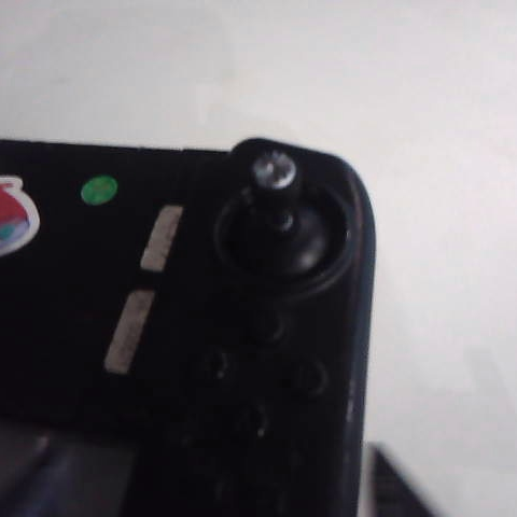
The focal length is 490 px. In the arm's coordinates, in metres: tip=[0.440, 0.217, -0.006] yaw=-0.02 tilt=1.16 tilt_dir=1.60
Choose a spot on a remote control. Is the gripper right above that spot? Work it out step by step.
Remote control: pixel (68, 264)
Spot straight below the gripper: (236, 474)
Gap right in the picture ≈ -0.038 m
Gap up in the picture ≈ 0.041 m
Picture right, in the arm's axes = (cos(yaw), sin(yaw)) = (cos(-0.02), sin(-0.02)) = (1.000, -0.020)
Picture up, in the arm's axes = (-sin(yaw), cos(yaw)) = (0.020, 1.000)
Move = gap right · picture right + gap up · picture up = -0.038 · (1.000, -0.020) + 0.041 · (0.020, 1.000) = (-0.037, 0.042) m
Goal = tip + move = (0.440, 0.217) + (-0.037, 0.042) = (0.403, 0.259) m
Distance to move = √((-0.037)² + 0.042²) = 0.056 m
Lined up (within 0.02 m)? 0.056 ≥ 0.02, so no
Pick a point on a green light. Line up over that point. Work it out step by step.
Green light: pixel (99, 189)
Spot straight below the gripper: (236, 474)
Gap right in the picture ≈ -0.034 m
Gap up in the picture ≈ 0.063 m
Picture right, in the arm's axes = (cos(yaw), sin(yaw)) = (cos(-0.02), sin(-0.02)) = (1.000, -0.020)
Picture up, in the arm's axes = (-sin(yaw), cos(yaw)) = (0.020, 1.000)
Move = gap right · picture right + gap up · picture up = -0.034 · (1.000, -0.020) + 0.063 · (0.020, 1.000) = (-0.033, 0.064) m
Goal = tip + move = (0.440, 0.217) + (-0.033, 0.064) = (0.407, 0.281) m
Distance to move = √((-0.033)² + 0.064²) = 0.072 m
Lined up already (within 0.02 m)? 0.072 ≥ 0.02, so no
